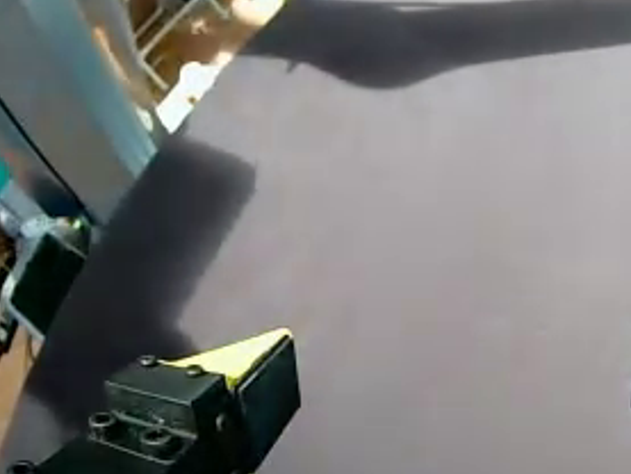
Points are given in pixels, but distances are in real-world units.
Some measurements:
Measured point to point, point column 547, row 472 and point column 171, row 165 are 40cm apart.
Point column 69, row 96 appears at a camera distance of 62cm.
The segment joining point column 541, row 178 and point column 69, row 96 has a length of 63cm.
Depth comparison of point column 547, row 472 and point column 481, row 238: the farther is point column 481, row 238.
